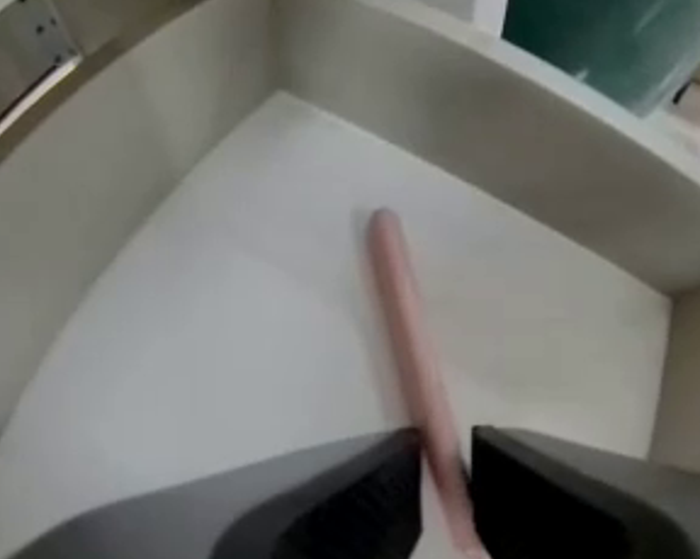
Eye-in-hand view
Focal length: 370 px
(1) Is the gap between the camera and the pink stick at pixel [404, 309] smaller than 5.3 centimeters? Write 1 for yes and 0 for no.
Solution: 0
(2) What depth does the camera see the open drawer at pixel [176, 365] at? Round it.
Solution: 12 centimeters.
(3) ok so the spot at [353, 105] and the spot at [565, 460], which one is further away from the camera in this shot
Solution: The spot at [353, 105].
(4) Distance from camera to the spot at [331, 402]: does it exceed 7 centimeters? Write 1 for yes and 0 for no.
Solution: 1
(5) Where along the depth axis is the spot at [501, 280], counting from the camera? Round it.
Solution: 13 centimeters.
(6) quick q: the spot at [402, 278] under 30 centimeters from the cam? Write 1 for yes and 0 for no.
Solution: 1
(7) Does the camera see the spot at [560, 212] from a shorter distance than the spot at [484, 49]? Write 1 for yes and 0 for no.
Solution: 0
